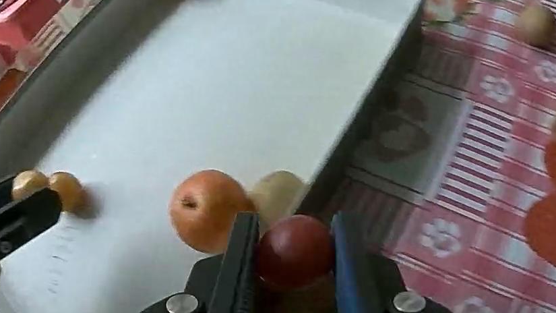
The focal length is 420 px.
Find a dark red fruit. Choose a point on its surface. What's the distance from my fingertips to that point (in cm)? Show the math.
Where the fingertips would meet: at (295, 235), depth ~ 12.9 cm
Dark red fruit: at (294, 251), depth ~ 10.7 cm
Ahead = object depth - fingertip depth = 10.7 - 12.9 = -2.2 cm
Right of the fingertips ~ 0.0 cm
Down from the fingertips ~ -0.2 cm
Total distance = sqrt(ahead**2 + right**2 + down**2) = sqrt((-2.2)**2 + 0.0**2 + (-0.2)**2) = 2.2 cm
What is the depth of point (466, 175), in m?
0.194
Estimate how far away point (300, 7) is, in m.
0.278
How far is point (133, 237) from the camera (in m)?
0.204
